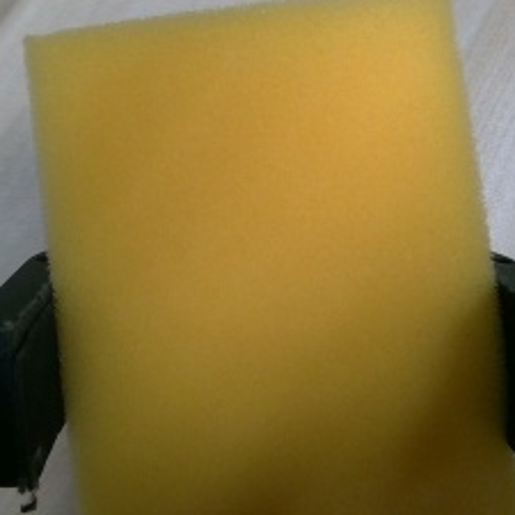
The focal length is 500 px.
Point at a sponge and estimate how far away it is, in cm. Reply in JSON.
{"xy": [264, 227], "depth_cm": 7.3}
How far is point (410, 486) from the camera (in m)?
0.075
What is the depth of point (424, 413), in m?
0.075
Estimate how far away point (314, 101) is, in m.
0.073
